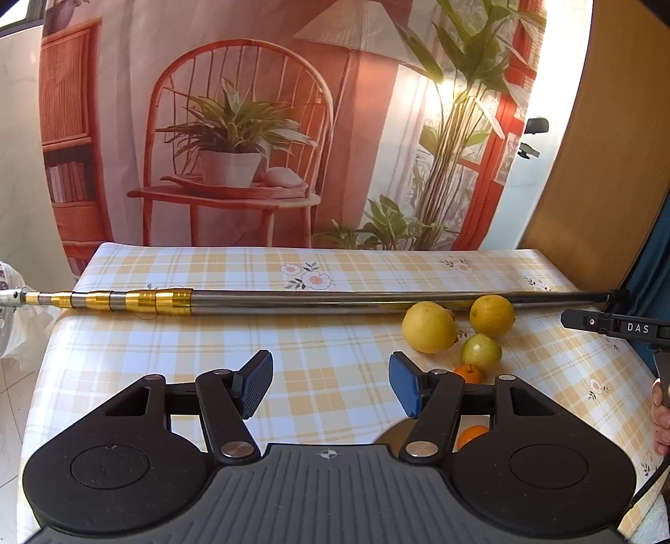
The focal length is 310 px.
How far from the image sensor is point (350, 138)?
25.45 inches

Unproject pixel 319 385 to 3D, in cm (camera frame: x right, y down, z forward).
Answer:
(-0.9, 9.8, 28.8)

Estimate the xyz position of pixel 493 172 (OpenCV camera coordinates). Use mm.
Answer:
(440, -296, 720)

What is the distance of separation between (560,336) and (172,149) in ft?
2.75

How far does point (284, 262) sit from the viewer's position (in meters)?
0.44

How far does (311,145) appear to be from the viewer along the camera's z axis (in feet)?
2.12

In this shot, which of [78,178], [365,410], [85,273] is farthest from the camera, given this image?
[78,178]

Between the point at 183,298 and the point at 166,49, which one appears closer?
the point at 183,298

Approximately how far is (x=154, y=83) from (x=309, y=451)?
71.7cm

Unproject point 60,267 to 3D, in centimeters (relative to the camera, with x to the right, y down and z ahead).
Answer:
(-83.6, -4.8, 70.6)

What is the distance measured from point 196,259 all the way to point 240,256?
64mm

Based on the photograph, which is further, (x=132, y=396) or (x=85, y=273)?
(x=85, y=273)

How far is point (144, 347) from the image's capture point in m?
0.28

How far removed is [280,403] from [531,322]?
39.8 centimetres

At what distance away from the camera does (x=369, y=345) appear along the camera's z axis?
1.107 ft

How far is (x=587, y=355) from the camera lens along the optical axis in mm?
371

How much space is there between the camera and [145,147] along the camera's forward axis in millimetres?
569

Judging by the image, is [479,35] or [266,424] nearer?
[266,424]

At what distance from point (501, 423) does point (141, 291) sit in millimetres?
347

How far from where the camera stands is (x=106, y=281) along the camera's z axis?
33.8 cm

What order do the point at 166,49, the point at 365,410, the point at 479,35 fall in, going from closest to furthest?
the point at 365,410 < the point at 166,49 < the point at 479,35

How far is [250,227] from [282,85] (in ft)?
1.14

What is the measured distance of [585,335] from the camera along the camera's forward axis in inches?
16.19
